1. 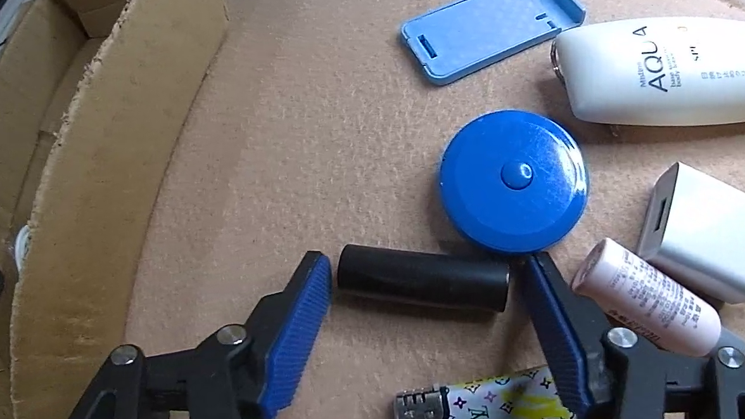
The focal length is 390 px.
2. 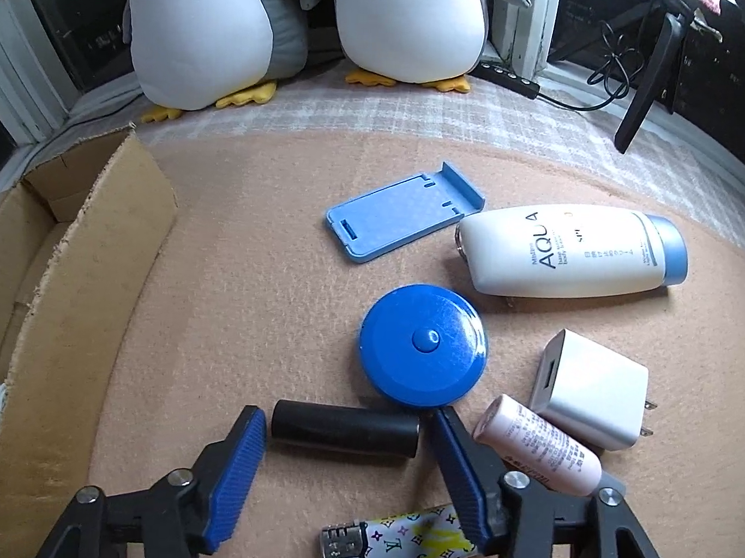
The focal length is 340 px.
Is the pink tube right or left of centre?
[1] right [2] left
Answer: [1]
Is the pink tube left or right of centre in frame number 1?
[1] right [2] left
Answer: [1]
